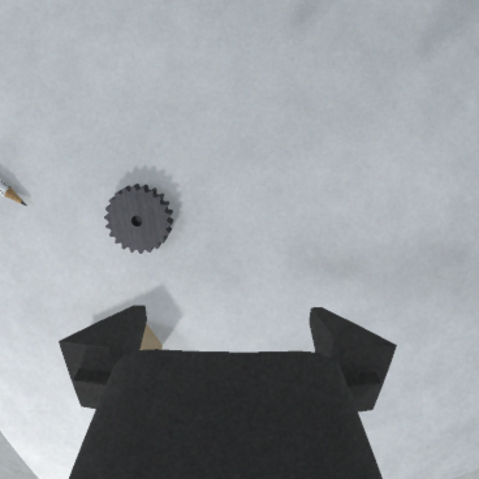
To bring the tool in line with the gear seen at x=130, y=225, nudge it left.
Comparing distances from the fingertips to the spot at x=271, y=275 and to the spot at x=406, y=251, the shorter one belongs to the spot at x=271, y=275.
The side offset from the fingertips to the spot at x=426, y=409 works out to 0.225 metres right.
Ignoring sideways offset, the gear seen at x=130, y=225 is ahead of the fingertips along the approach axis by 0.089 metres.
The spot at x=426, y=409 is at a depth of 0.291 metres.
